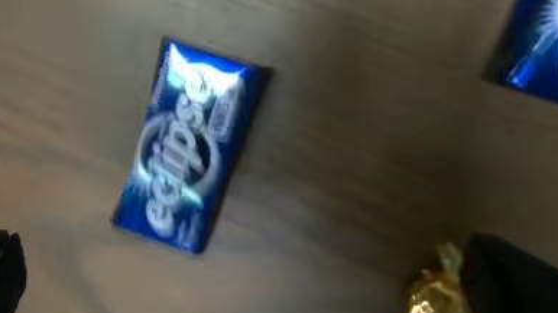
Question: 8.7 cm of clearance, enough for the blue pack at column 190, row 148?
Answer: Yes

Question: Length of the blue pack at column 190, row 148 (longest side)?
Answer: I make the blue pack at column 190, row 148 about 7.9 cm.

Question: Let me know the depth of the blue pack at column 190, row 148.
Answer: It's 17.9 cm away.

